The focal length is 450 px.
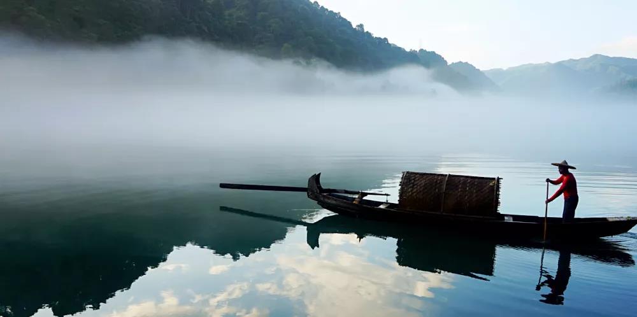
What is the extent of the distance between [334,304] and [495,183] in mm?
9112

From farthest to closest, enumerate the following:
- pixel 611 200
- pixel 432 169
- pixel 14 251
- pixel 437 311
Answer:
1. pixel 432 169
2. pixel 611 200
3. pixel 14 251
4. pixel 437 311

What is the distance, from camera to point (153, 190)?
102ft

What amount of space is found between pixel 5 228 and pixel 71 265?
722 centimetres

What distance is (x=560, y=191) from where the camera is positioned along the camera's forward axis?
1755 cm

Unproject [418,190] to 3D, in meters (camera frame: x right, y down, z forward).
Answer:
(4.24, 1.33, 19.09)

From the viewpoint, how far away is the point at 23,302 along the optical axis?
1302cm

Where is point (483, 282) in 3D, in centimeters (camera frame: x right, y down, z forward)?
(511, 387, 1403)

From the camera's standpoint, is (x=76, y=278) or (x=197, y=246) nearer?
(x=76, y=278)

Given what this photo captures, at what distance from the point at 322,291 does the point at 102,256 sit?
28.6 feet

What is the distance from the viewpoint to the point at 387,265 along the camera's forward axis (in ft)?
52.1

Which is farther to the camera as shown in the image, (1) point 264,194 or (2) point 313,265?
(1) point 264,194

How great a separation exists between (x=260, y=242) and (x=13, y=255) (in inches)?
358

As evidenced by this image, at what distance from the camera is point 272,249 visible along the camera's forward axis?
695 inches

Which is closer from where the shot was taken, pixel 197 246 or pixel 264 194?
pixel 197 246

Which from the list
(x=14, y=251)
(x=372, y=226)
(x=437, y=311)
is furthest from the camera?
(x=372, y=226)

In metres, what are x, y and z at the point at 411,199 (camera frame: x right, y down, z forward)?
(3.94, 1.75, 19.20)

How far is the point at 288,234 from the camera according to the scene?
20062 millimetres

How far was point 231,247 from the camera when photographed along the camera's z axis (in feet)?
59.1

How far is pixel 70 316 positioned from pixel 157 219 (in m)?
10.4

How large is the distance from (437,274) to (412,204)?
460 centimetres

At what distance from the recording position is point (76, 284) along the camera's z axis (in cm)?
1427

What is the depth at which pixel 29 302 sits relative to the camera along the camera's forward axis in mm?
13055
